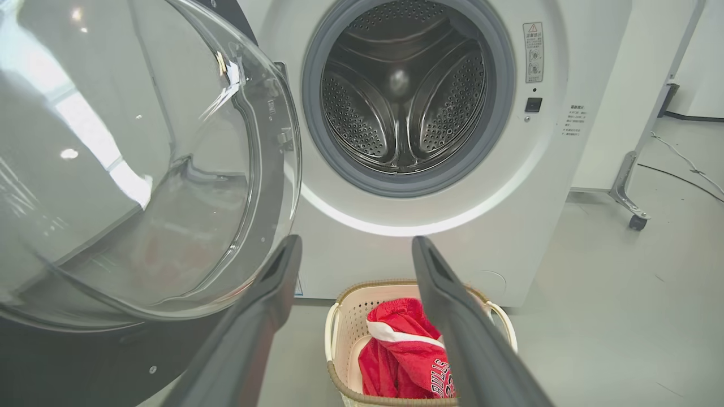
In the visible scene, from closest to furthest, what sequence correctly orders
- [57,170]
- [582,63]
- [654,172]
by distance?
[57,170] → [582,63] → [654,172]

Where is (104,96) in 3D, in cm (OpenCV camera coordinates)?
(-16.8, -6.8, 17.5)

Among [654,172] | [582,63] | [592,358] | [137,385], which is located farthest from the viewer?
[654,172]

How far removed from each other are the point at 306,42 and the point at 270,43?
5.4 centimetres

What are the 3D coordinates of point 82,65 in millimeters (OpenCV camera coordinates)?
(-170, -82, 160)

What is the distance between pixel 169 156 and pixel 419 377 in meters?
0.40

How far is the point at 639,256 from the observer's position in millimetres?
786

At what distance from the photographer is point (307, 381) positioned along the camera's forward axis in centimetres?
50.5

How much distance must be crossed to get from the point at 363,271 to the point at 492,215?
0.897ft

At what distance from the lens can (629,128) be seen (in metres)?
0.90

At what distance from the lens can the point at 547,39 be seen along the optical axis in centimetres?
36.4

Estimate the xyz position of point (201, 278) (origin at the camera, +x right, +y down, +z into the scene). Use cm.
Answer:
(-14.6, 7.3, 25.2)

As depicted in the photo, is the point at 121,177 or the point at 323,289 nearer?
the point at 121,177

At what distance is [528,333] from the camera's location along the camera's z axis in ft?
1.89

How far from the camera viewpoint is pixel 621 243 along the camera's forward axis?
843 millimetres

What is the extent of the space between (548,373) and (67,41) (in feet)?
2.47

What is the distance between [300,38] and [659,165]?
6.394 ft

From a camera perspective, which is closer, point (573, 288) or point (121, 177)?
point (121, 177)

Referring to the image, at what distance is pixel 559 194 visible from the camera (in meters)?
0.46

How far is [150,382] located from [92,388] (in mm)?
58

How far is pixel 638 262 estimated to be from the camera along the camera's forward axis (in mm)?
769

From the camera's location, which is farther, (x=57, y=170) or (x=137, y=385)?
(x=137, y=385)

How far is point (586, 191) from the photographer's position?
105.3cm
